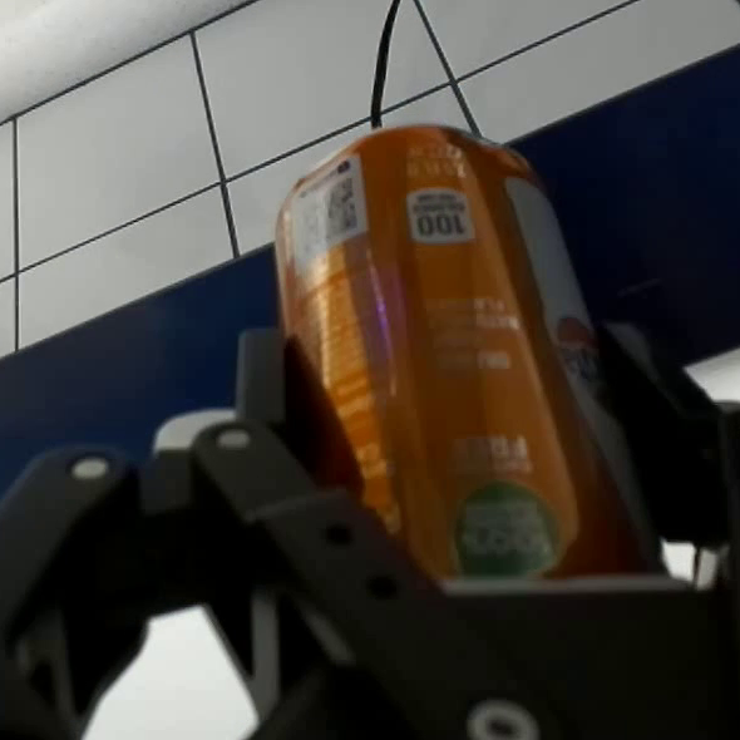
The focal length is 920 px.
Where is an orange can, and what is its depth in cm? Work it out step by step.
Position in the image: (435, 317)
Edge pixels: (302, 414), (591, 328)
Size in pixels = sqrt((591 - 302)^2 + (414 - 328)^2) = 302 px
Actual size: about 4.6 cm
Distance from the camera = focal length * actual size / size in pixels = 920 * 4.6 / 302 = 14.0 cm
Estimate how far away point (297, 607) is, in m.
0.093
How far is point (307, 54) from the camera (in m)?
0.791
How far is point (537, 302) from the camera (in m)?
0.137
